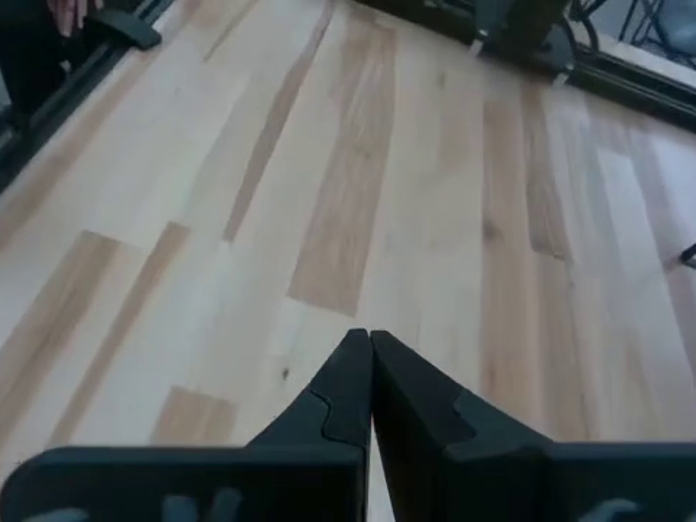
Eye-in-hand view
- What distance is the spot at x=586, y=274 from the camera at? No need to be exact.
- 39 cm
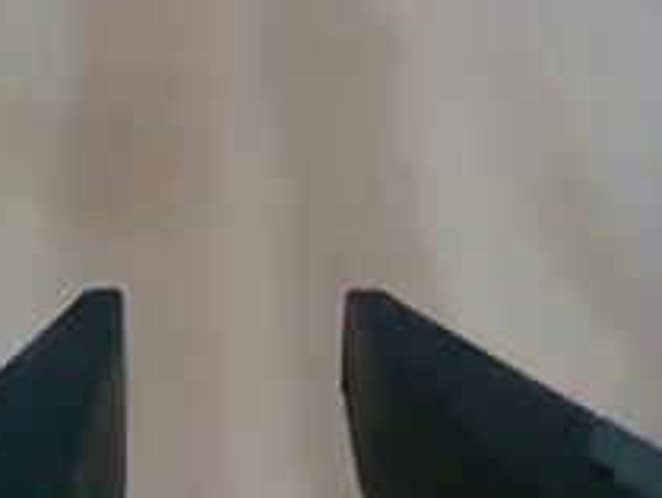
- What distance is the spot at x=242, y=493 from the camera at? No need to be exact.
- 19 cm
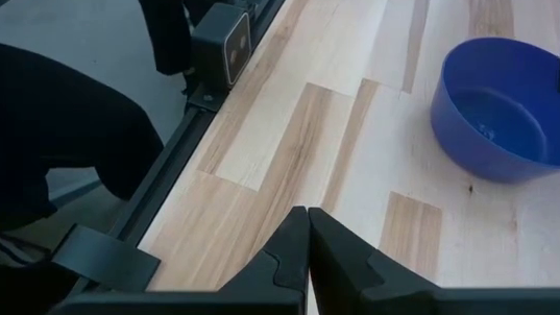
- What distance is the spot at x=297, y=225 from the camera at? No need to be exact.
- 9 cm
